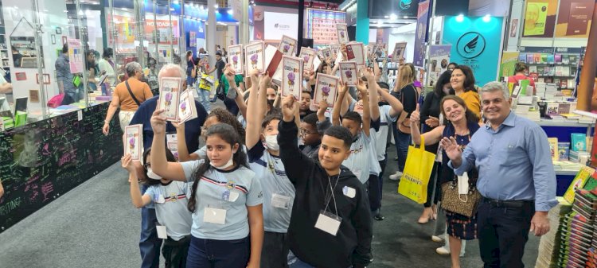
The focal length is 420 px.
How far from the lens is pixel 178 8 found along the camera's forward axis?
1579 cm

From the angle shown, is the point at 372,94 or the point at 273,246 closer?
the point at 273,246

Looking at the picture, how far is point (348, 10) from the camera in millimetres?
21266

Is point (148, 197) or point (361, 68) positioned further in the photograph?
point (361, 68)

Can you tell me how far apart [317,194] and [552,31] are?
40.3 feet

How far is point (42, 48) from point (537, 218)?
5943 millimetres

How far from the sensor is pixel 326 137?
2217 millimetres

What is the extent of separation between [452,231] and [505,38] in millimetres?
10301

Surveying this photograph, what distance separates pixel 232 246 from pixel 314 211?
0.51 meters

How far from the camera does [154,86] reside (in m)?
9.18

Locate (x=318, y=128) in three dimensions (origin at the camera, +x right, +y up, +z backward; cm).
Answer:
(14, 4, -301)

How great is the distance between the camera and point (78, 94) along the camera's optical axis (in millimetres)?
6488

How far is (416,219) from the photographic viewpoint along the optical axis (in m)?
4.88

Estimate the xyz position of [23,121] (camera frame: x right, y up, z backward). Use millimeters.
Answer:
(-3003, 139, -4594)

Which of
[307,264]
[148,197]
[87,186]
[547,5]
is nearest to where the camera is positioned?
[307,264]

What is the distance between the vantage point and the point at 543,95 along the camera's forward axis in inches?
262

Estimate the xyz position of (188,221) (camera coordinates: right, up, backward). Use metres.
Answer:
(-0.72, -0.57, -2.73)

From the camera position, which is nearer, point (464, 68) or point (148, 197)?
point (148, 197)

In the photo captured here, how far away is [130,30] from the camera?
8.54 m

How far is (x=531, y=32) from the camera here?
1180 cm

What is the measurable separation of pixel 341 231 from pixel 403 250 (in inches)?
84.0

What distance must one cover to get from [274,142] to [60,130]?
12.4 feet

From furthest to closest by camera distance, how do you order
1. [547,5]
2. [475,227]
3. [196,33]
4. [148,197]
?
1. [196,33]
2. [547,5]
3. [475,227]
4. [148,197]
